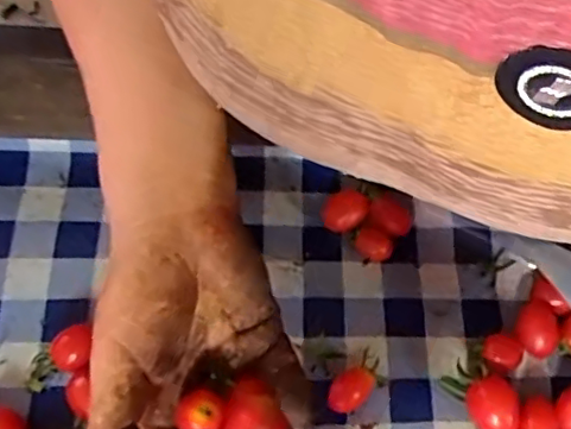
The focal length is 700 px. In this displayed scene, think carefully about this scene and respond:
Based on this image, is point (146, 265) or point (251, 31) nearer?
point (251, 31)

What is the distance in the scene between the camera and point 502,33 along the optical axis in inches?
8.12

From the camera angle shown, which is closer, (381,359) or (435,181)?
(435,181)

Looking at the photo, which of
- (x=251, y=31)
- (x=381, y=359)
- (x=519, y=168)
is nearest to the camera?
(x=519, y=168)

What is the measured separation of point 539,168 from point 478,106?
0.030 metres

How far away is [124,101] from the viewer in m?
0.336

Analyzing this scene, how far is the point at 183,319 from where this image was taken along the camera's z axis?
0.318m

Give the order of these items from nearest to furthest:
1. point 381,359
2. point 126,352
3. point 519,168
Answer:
point 519,168
point 126,352
point 381,359

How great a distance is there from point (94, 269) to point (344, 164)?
20.2cm

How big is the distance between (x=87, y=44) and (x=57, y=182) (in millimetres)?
134

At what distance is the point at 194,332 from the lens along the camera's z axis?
334 millimetres

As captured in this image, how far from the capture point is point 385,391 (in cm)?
39.6

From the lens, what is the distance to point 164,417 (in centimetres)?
33.1

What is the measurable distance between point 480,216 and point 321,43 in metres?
0.093

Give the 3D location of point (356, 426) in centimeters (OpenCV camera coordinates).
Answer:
(4.0, 11.7, 38.9)

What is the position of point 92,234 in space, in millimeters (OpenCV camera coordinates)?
(-114, 12, 441)

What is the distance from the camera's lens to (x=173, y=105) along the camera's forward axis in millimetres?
332

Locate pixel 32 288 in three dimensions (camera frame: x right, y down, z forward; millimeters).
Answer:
(-143, 42, 428)

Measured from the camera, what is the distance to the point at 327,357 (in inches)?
15.96

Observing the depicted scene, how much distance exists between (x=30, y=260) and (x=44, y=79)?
106mm

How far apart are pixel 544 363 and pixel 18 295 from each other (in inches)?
12.19

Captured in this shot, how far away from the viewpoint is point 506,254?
1.433ft

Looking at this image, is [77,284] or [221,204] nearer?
[221,204]
